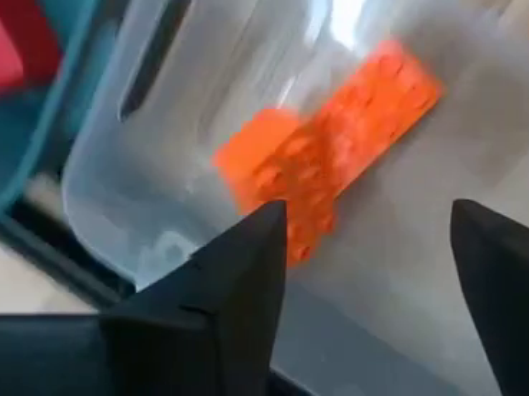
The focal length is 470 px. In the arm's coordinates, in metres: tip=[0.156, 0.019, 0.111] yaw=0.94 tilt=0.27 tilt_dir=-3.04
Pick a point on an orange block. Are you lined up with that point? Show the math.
Orange block: pixel (329, 148)
Going straight down, the gripper lands at: (391, 148)
Offset right in the picture ≈ -0.022 m
Offset up in the picture ≈ 0.006 m
Picture right, in the arm's axes = (cos(yaw), sin(yaw)) = (cos(0.94), sin(0.94)) = (0.590, 0.808)
Picture up, in the arm's axes = (-sin(yaw), cos(yaw)) = (-0.808, 0.590)
Move = offset right × picture right + offset up × picture up = -0.022 × (0.590, 0.808) + 0.006 × (-0.808, 0.590) = (-0.018, -0.014) m
Goal = tip + move = (0.156, 0.019) + (-0.018, -0.014) = (0.138, 0.005) m
Length of the move = √((-0.018)² + (-0.014)²) = 0.023 m
Lined up (within 0.02 m)? 0.023 ≥ 0.02, so no
